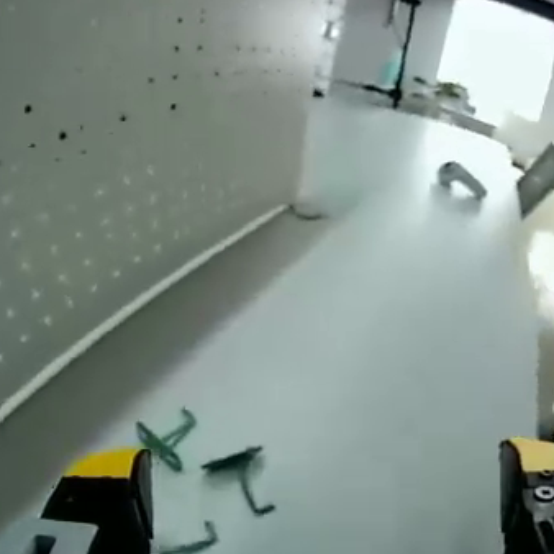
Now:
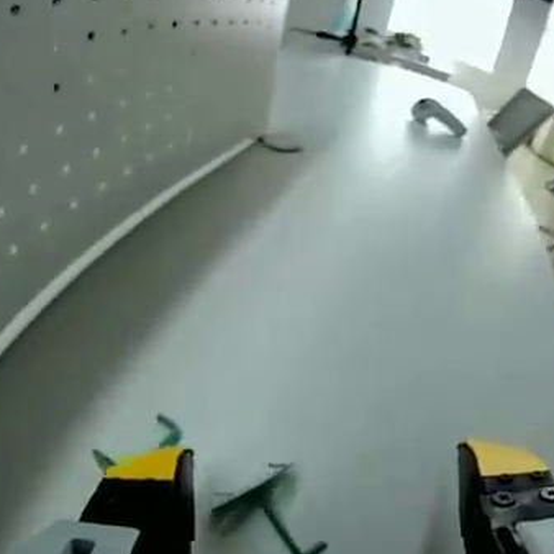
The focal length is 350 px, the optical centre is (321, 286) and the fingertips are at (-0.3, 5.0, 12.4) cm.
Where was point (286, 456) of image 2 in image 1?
[262, 444]
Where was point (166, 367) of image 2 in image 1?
[189, 382]
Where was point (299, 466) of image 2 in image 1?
[267, 451]
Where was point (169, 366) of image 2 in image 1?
[194, 379]
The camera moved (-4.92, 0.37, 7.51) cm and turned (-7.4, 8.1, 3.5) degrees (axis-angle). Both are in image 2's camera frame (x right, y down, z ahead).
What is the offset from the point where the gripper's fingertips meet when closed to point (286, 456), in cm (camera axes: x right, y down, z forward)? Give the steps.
Match in image 1: (262, 444)
Lens distortion: large, but it mostly cancels out here
With the camera's turn undone = (262, 444) rotated by (7.4, -8.1, -3.5) degrees = (222, 401)
Disparity in x = 222 - 286 = -64 px
Pixels from centre = 222 - 321 = -99 px
Depth = (focal length * move right - pixels from centre * move ahead) / disparity = (350 * (-4.92) - (-99) * 7.51) / (-64) = (-1722 - (-743.49)) / (-64) = -978.51 / (-64) = 15.3 cm
Right of the camera ≈ -1.7 cm
Down from the camera ≈ 8.2 cm
Offset = (right, down, depth) - fingertips = (-1.7, 8.2, 15.3) - (-0.3, 5.0, 12.4) = (-1.4, 3.2, 2.9) cm
Between the fingers? no
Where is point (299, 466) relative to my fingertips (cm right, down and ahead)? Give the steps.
Match in image 1: (267, 451)
Lens distortion: large, but it mostly cancels out here
With the camera's turn undone = (267, 451) rotated by (7.4, -8.1, -3.5) degrees = (228, 407)
Disparity in x = 228 - 299 = -71 px
Pixels from centre = 228 - 321 = -93 px
Depth = (focal length * move right - pixels from centre * move ahead) / disparity = (350 * (-4.92) - (-93) * 7.51) / (-71) = (-1722 - (-698.43)) / (-71) = -1023.57 / (-71) = 14.4 cm
Right of the camera ≈ -1.0 cm
Down from the camera ≈ 8.2 cm
Offset = (right, down, depth) - fingertips = (-1.0, 8.2, 14.4) - (-0.3, 5.0, 12.4) = (-0.7, 3.2, 2.0) cm
Between the fingers? no
